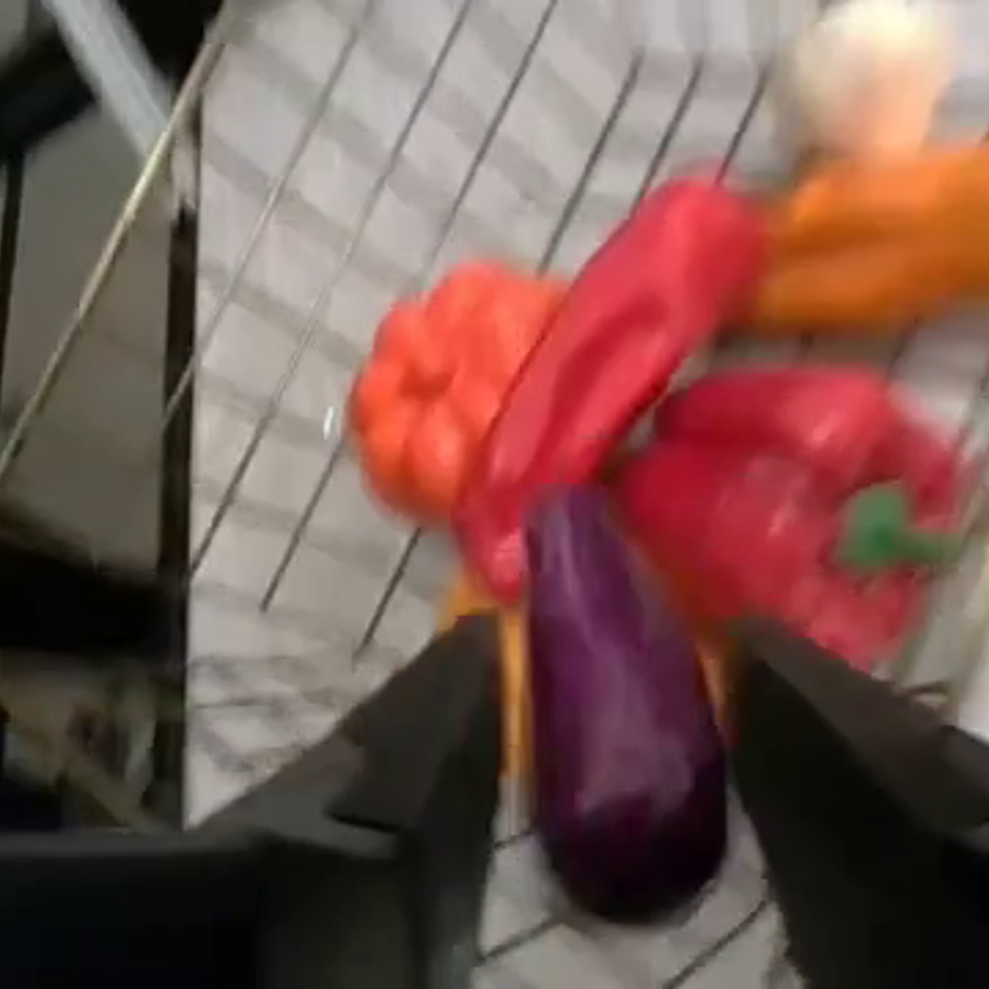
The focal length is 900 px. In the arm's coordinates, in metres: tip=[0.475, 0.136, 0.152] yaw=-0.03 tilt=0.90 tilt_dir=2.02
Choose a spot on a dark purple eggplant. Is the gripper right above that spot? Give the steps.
Dark purple eggplant: at (616, 699)
Going straight down, the gripper lands at: (610, 650)
Offset right in the image ≈ 0.004 m
Offset up in the image ≈ -0.007 m
Image right, in the arm's axes = (cos(yaw), sin(yaw)) = (cos(-0.03), sin(-0.03)) = (1.000, -0.030)
Image up, in the arm's axes = (-sin(yaw), cos(yaw)) = (0.030, 1.000)
Move = offset right × image right + offset up × image up = 0.004 × (1.000, -0.030) + (-0.007) × (0.030, 1.000) = (0.004, -0.007) m
New position = tip + move = (0.475, 0.136) + (0.004, -0.007) = (0.479, 0.129) m
Length of the move = √(0.004² + (-0.007)²) = 0.008 m
Lined up (within 0.02 m)? 0.008 < 0.02, so yes
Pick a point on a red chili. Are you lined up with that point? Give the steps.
Red chili: at (603, 331)
Going straight down, the gripper lands at: (610, 650)
Offset right in the image ≈ -0.031 m
Offset up in the image ≈ 0.099 m
Image right, in the arm's axes = (cos(yaw), sin(yaw)) = (cos(-0.03), sin(-0.03)) = (1.000, -0.030)
Image up, in the arm's axes = (-sin(yaw), cos(yaw)) = (0.030, 1.000)
Move = offset right × image right + offset up × image up = -0.031 × (1.000, -0.030) + 0.099 × (0.030, 1.000) = (-0.028, 0.100) m
New position = tip + move = (0.475, 0.136) + (-0.028, 0.100) = (0.447, 0.236) m
Length of the move = √((-0.028)² + 0.100²) = 0.104 m
Lined up (within 0.02 m)? 0.104 ≥ 0.02, so no
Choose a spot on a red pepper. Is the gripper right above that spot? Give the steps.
Red pepper: at (795, 495)
Going straight down, the gripper lands at: (610, 650)
Offset right in the image ≈ 0.007 m
Offset up in the image ≈ 0.050 m
Image right, in the arm's axes = (cos(yaw), sin(yaw)) = (cos(-0.03), sin(-0.03)) = (1.000, -0.030)
Image up, in the arm's axes = (-sin(yaw), cos(yaw)) = (0.030, 1.000)
Move = offset right × image right + offset up × image up = 0.007 × (1.000, -0.030) + 0.050 × (0.030, 1.000) = (0.009, 0.050) m
New position = tip + move = (0.475, 0.136) + (0.009, 0.050) = (0.484, 0.186) m
Length of the move = √(0.009² + 0.050²) = 0.051 m
Lined up (within 0.02 m)? 0.051 ≥ 0.02, so no
